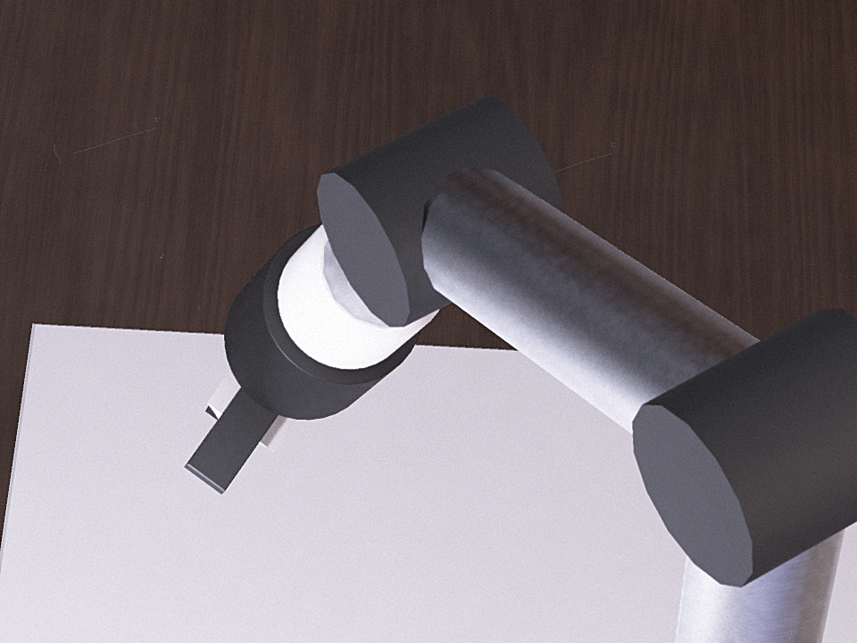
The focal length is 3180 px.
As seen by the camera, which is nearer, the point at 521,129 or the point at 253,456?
the point at 521,129

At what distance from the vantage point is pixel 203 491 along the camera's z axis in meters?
1.62

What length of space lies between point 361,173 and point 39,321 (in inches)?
63.84

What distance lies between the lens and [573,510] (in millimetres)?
1618

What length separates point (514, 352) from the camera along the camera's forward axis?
167.3 cm

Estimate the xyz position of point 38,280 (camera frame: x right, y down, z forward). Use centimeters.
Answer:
(-32.2, -3.4, 262.4)

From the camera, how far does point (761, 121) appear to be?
2.75m

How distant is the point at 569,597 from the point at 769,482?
76.2 centimetres

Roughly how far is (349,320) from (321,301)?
0.038ft

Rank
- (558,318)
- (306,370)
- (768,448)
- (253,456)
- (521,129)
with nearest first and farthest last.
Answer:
(768,448), (558,318), (521,129), (306,370), (253,456)

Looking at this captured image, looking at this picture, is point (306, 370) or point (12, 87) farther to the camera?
point (12, 87)

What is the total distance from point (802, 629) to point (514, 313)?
0.13 meters

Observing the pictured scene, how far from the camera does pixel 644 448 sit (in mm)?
869

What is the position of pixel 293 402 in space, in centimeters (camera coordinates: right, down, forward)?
(-5.0, 3.0, 116.9)

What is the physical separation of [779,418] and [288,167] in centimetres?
188.0

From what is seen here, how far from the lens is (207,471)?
1176 mm

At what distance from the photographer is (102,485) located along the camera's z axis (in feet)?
5.31

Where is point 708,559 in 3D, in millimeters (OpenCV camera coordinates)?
(76, 65, 865)

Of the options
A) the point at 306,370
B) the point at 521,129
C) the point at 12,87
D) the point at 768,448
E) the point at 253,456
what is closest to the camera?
the point at 768,448

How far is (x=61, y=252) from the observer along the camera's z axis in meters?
2.64

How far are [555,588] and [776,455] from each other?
2.504ft

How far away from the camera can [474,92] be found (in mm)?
2753
